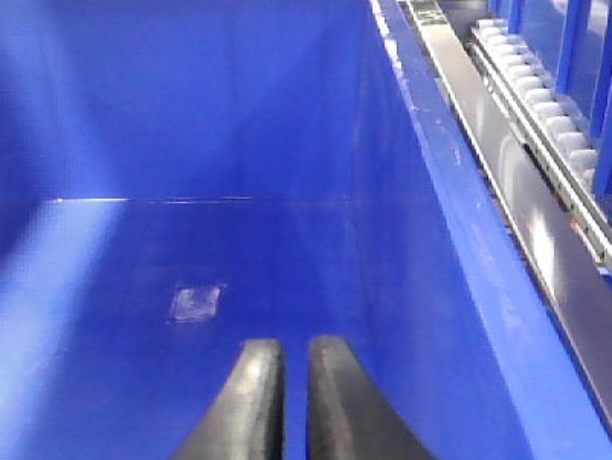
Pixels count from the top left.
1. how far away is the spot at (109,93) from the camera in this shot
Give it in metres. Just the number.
0.552
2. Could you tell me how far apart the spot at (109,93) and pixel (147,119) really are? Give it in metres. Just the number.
0.033
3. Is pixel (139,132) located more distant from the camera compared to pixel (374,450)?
Yep
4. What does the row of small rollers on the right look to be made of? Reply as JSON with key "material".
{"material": "plastic"}
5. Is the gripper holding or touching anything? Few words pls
Nothing, it's empty
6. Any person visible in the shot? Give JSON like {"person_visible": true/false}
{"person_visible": false}
